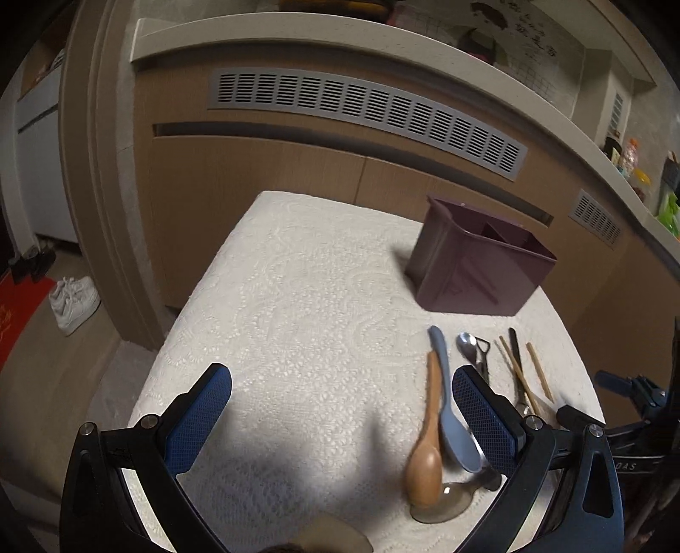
Of the spot at pixel 263,431 and the spot at pixel 141,180, which sits deeper in the scene?
The spot at pixel 141,180, by depth.
how far away is the spot at pixel 313,353 from the camera in this shot
[cm]
Roughly 21 cm.
Check which of the spot at pixel 275,481 and the spot at pixel 222,88 is farther from the camera.
I think the spot at pixel 222,88.
Give an estimate of the distance between the spot at pixel 434,73 and the spot at pixel 313,353. [cm]
Around 44 cm.
Roughly how far is the spot at pixel 403,97 from the spot at pixel 141,180 in the actual scene (cm)?
Straight line: 57 cm.
How much distance separates the camera from the spot at pixel 403,97 (cm)?
The spot at pixel 403,97 sits about 33 cm away.
